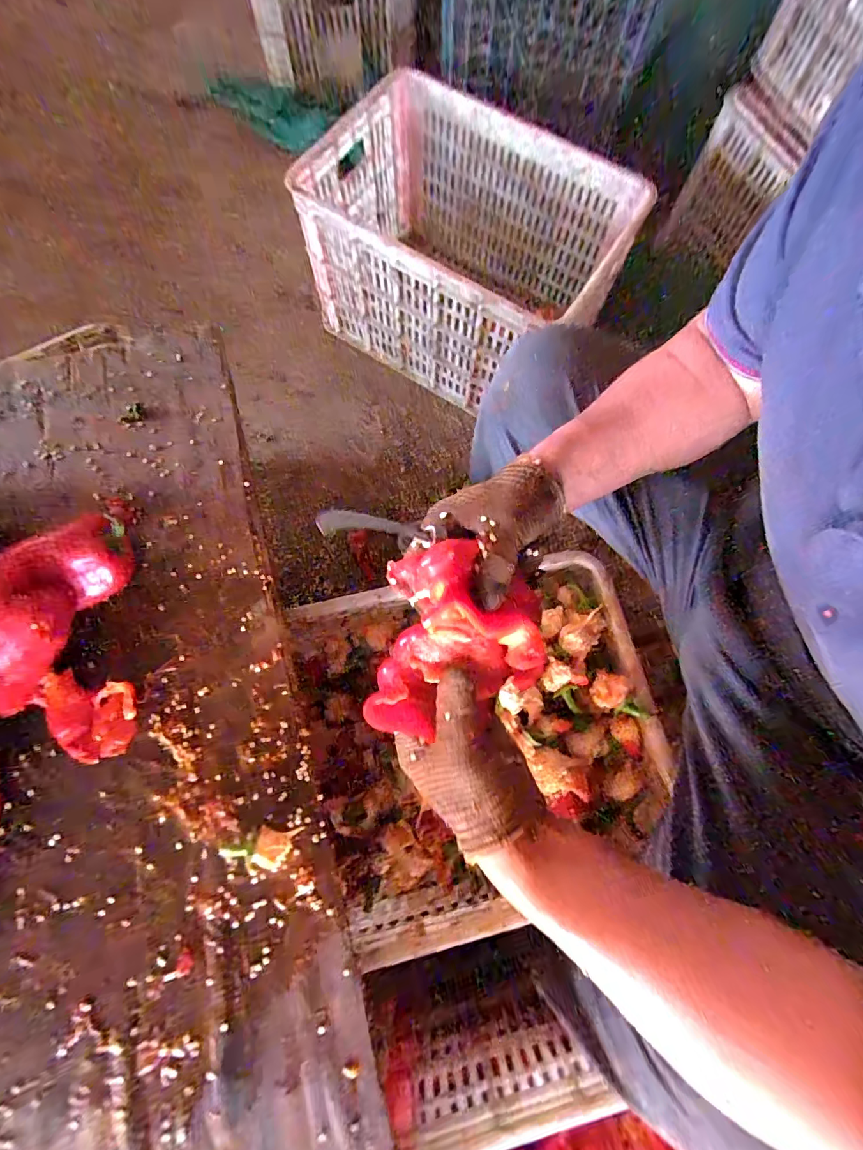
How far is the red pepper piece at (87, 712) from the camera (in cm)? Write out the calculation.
Endpoints: (40, 707), (136, 707)
True size ≈ 8.8 cm
Apparent size = 136 - 40 = 96 px
Focal length ≈ 450 px
Distance = focal length × true size / apparent size = 450 × 8.8 / 96 = 41.3 cm
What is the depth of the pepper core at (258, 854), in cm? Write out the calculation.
Endpoints: (227, 862), (293, 830)
True size ≈ 6.4 cm
Apparent size = √((293 - 227)² + (862 - 830)²) = 73 px
Distance = focal length × true size / apparent size = 450 × 6.4 / 73 = 39.5 cm
